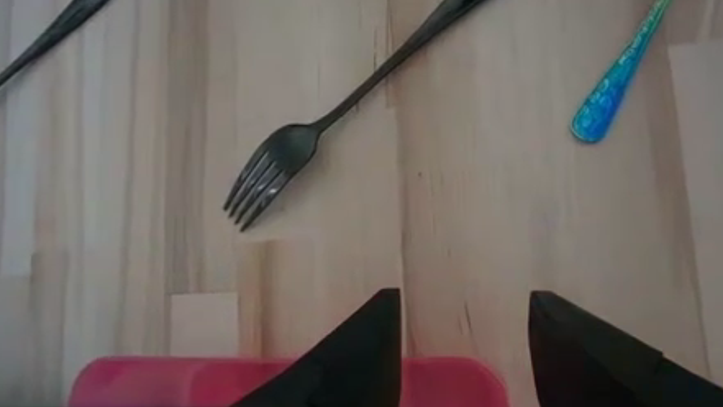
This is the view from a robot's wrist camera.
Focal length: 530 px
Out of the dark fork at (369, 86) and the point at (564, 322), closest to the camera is the point at (564, 322).
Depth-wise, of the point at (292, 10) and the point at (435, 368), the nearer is the point at (435, 368).
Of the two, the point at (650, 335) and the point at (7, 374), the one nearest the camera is the point at (650, 335).
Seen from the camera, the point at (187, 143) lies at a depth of 32.4 centimetres.
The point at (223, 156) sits 31.5 centimetres from the camera.
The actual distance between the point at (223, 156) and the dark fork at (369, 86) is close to 9.3 centimetres.
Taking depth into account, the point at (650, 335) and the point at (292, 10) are 25.9 centimetres apart.
